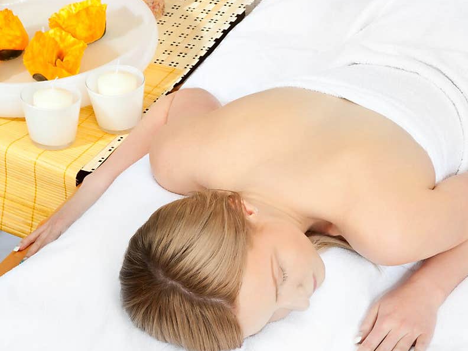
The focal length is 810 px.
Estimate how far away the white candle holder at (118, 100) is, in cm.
160.7
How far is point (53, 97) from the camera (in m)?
1.531
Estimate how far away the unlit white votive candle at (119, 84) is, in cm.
158.8
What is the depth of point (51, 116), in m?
1.548
